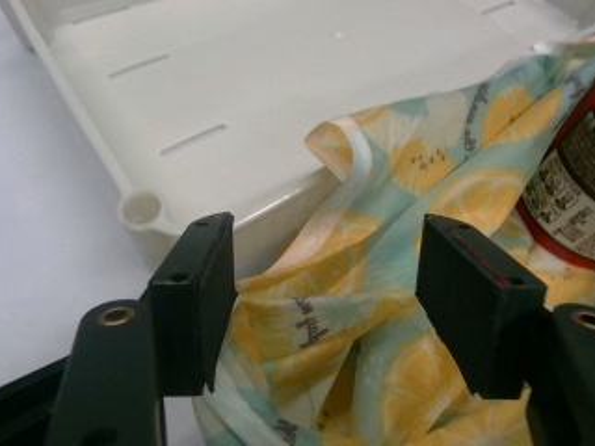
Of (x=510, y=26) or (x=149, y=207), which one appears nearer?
(x=149, y=207)

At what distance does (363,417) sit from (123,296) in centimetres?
9.9

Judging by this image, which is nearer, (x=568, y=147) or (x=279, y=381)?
(x=279, y=381)

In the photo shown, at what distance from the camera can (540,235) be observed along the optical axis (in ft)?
0.582

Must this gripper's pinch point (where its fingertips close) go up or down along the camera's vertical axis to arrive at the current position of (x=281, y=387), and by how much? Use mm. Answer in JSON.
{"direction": "down", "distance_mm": 44}

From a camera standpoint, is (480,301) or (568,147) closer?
(480,301)

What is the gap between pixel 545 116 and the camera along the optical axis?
0.523 feet

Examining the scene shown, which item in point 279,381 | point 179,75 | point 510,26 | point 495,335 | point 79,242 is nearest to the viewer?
point 495,335

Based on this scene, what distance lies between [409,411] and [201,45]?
21.5cm

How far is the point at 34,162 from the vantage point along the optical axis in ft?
0.602

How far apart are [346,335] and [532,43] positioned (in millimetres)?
248

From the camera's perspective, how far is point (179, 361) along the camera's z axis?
72mm

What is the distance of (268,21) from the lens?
0.825ft

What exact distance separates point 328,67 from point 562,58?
114 mm

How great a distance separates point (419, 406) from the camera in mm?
128

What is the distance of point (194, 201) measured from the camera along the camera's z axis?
179 mm

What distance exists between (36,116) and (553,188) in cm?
24.0

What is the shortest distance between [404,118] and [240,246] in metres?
0.076

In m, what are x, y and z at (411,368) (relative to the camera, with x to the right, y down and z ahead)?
(0.037, 0.047, 0.130)

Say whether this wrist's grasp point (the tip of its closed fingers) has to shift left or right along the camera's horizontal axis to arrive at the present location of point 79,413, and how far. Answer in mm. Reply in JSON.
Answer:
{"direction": "left", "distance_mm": 33}

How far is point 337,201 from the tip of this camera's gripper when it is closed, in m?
0.034

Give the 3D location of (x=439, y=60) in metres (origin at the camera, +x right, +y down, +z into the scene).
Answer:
(0.087, -0.099, 0.248)

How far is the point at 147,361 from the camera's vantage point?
0.056m

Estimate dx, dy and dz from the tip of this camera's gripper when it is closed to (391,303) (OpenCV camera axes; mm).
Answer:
(22, 18, 12)

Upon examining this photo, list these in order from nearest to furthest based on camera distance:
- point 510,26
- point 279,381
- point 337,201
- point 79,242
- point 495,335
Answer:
point 495,335
point 279,381
point 337,201
point 79,242
point 510,26

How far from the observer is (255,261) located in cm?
16.3

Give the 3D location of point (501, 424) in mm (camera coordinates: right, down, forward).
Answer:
(62, 62, 124)
